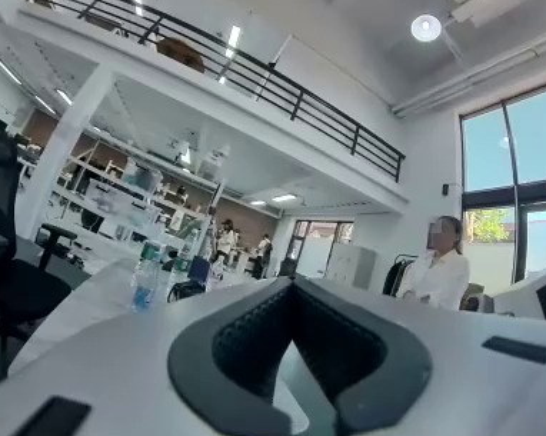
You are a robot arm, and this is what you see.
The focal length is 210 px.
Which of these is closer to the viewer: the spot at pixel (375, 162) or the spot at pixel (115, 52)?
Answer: The spot at pixel (115, 52)
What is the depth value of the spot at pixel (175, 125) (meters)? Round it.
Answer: About 3.5m
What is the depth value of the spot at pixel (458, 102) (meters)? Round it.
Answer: About 2.9m
